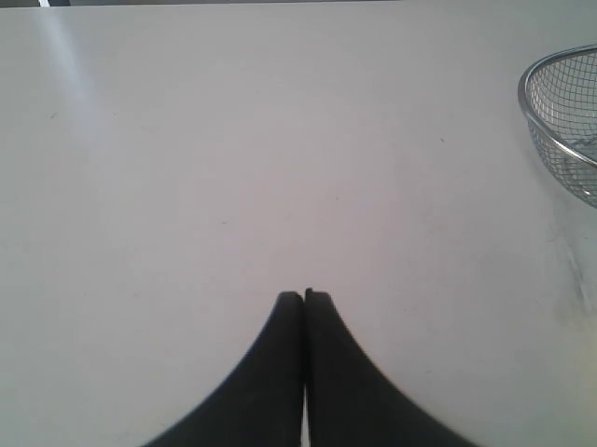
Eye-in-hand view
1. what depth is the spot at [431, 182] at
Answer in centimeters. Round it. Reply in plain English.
Its depth is about 36cm.
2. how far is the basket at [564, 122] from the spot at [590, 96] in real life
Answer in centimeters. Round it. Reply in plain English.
Straight line: 4cm.
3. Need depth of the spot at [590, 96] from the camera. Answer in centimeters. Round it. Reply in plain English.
Estimated at 42cm.
